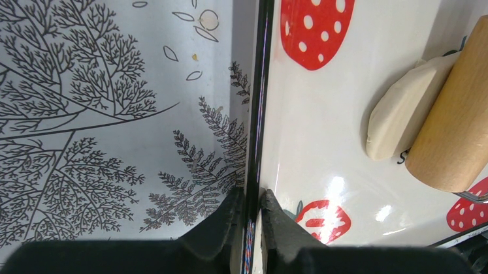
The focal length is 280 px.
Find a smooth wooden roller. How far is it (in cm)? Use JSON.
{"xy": [483, 101], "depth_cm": 14.7}
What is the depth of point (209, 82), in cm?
11.6
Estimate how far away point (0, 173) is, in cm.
9.9
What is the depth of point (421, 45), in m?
0.157
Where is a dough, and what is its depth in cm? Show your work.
Position in the image: (402, 109)
Endpoints: (375, 160), (426, 62)
Apparent size = sqrt((426 - 375)**2 + (160 - 62)**2) = 110 px
True size ~ 6.3 cm
Depth = focal length * true size / apparent size = 280 * 6.3 / 110 = 16.0 cm
